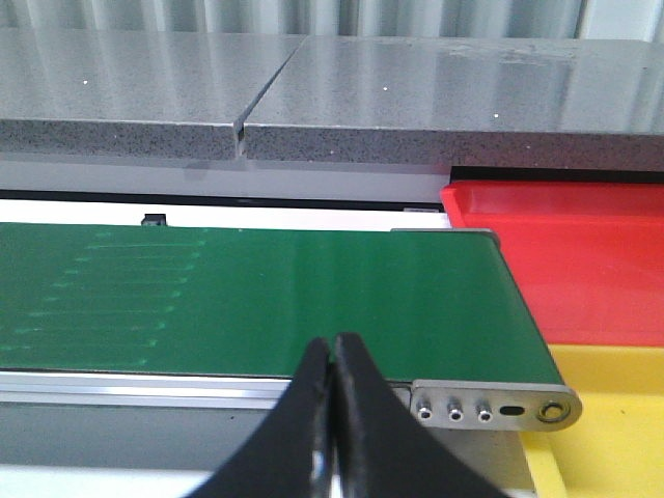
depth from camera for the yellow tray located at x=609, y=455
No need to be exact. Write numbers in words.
Two hundred ninety-one millimetres
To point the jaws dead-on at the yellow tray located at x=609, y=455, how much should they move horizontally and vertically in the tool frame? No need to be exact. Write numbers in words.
Right: one hundred fifty-four millimetres / down: one hundred forty-seven millimetres
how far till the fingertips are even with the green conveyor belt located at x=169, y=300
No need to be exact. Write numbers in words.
One hundred seventy-four millimetres
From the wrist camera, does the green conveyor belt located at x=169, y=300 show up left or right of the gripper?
Left
